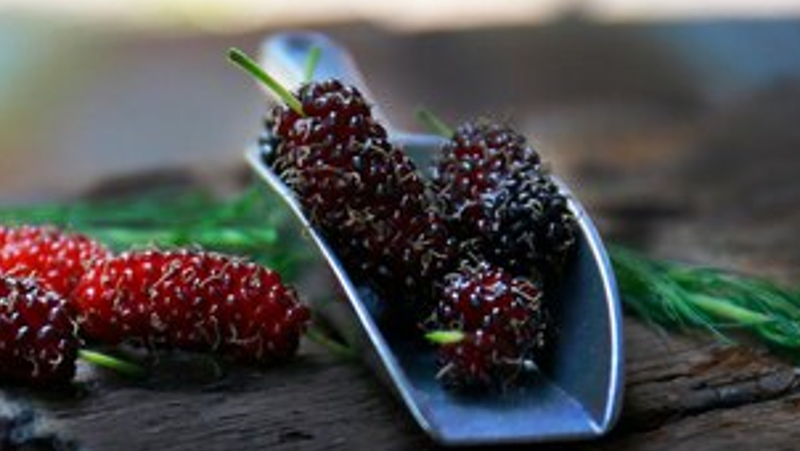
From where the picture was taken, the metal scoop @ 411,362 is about 36.2 centimetres away.
